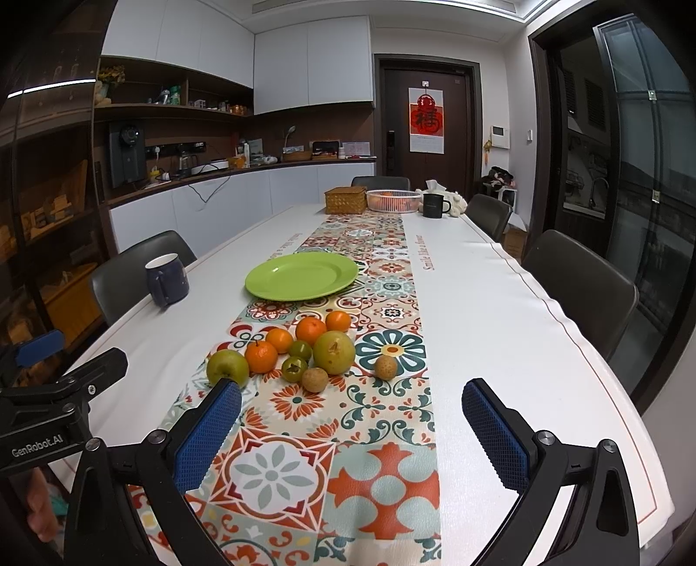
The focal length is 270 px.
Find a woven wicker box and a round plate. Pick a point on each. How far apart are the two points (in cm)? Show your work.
Woven wicker box: pixel (342, 199), depth ≈ 106.0 cm
Round plate: pixel (312, 274), depth ≈ 53.2 cm
Gap in the image plane ≈ 36.6 cm
Depth gap = 106.0 − 53.2 = 52.8 cm
Distance = √(gap in the image plane² + depth gap²) = √(36.6² + 52.8²) = 64.2 cm
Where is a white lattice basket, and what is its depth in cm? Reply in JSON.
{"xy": [380, 201], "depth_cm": 108.9}
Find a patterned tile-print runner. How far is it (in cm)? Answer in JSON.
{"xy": [329, 476], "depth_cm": 19.0}
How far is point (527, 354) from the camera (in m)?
0.308
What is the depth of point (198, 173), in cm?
128.9
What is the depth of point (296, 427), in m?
0.236
